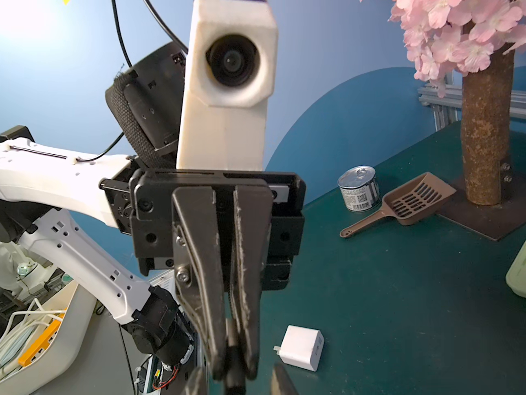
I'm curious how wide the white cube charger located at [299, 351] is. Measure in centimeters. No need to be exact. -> It's about 6 centimeters across.
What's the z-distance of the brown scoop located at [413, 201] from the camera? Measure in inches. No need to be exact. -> 21 inches, roughly.
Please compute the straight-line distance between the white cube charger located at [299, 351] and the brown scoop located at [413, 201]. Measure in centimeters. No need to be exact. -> I'd say 37 centimeters.
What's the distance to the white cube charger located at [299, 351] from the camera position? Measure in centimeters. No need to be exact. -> The camera is 40 centimeters from the white cube charger located at [299, 351].
